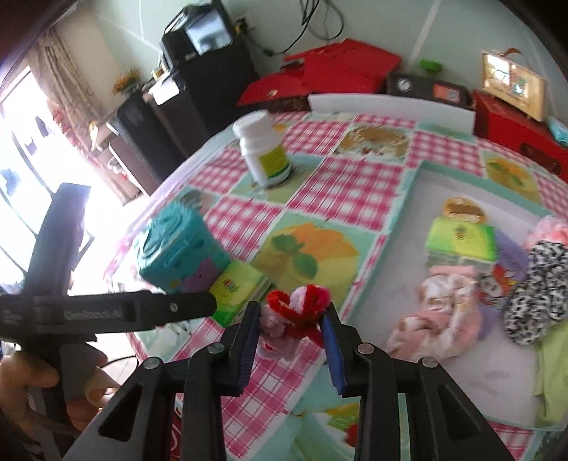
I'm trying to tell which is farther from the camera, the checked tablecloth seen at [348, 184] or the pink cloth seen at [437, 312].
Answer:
The checked tablecloth
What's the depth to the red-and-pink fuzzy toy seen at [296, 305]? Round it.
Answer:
11 cm
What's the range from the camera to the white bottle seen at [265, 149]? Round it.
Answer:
26 cm
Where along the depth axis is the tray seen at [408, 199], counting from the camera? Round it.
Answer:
19 cm
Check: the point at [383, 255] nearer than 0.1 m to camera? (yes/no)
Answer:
No
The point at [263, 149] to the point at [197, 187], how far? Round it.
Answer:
18 cm
